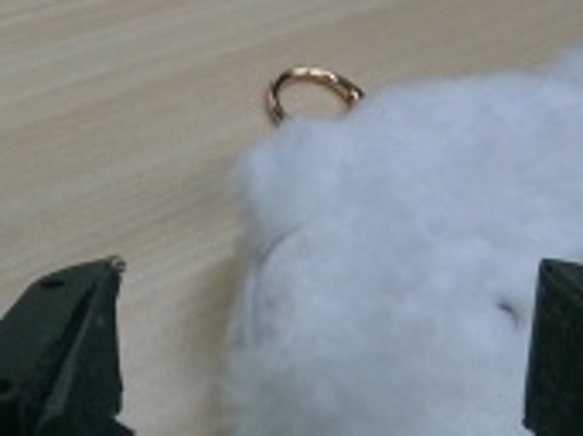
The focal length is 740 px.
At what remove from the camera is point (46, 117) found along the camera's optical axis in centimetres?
17.6

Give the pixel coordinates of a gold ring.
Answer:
(311,90)

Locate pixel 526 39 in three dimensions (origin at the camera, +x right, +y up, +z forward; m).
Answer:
(0.078, 0.060, 0.254)

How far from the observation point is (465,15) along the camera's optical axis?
252 millimetres

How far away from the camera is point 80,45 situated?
19.4 cm

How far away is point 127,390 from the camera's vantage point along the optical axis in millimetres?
141

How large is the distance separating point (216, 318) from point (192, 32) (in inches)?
3.58

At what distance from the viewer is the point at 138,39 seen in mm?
201

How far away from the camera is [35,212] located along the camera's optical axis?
159mm

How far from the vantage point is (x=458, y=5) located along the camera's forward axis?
0.835ft

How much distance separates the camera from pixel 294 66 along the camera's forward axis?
0.212 meters

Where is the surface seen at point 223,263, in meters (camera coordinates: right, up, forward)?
(-0.015, -0.010, 0.165)
